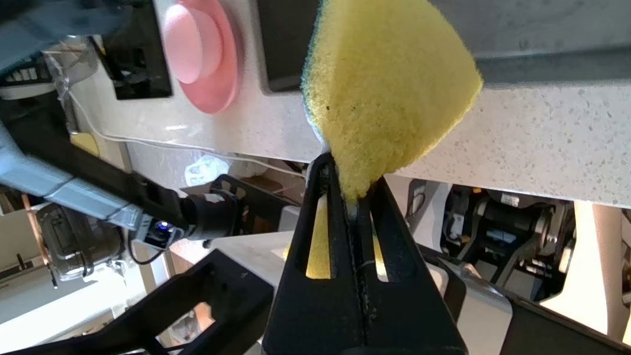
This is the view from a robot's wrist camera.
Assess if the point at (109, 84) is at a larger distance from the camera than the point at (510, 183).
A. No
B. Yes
B
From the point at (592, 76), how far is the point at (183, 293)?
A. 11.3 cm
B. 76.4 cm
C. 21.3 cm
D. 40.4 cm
D
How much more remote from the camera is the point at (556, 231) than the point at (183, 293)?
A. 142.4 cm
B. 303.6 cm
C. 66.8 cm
C
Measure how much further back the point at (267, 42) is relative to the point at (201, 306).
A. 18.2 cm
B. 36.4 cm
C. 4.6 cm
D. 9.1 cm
A
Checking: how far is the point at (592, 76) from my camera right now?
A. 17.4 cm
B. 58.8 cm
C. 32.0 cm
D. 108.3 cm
C
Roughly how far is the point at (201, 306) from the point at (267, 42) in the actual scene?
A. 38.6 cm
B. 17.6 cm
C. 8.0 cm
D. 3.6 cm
A
